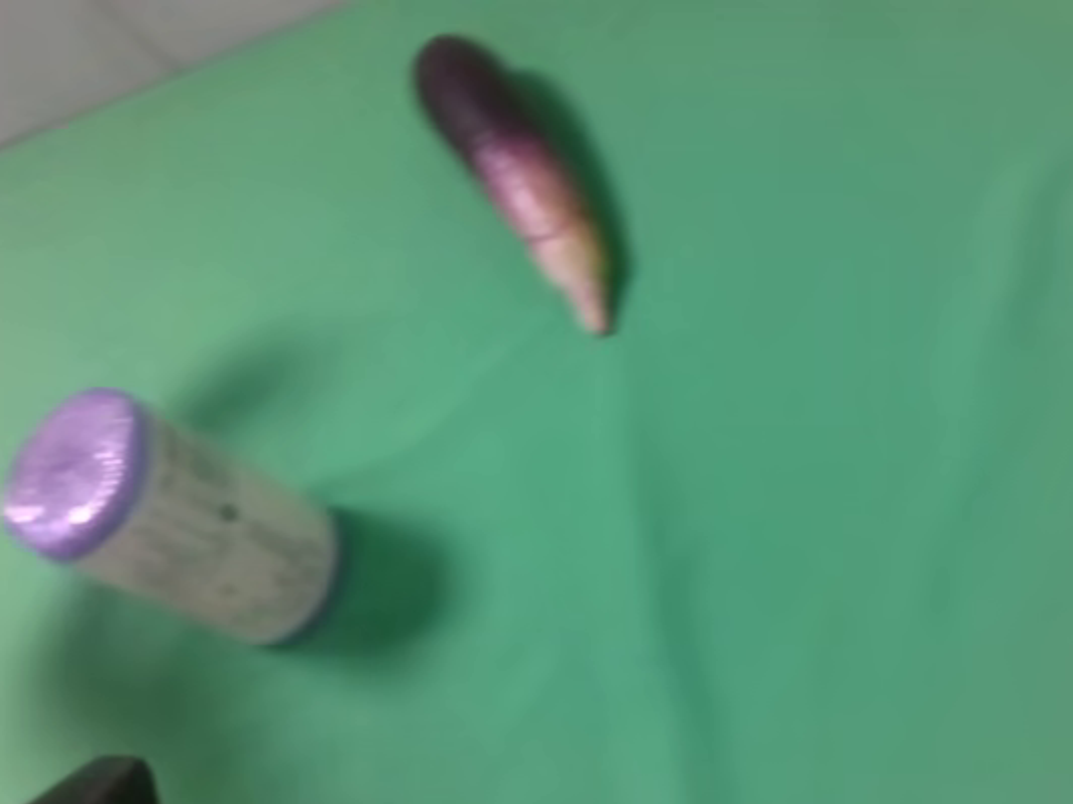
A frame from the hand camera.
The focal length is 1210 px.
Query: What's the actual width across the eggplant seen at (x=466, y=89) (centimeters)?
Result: 3.2 cm.
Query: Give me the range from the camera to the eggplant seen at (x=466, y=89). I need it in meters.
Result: 0.484 m.
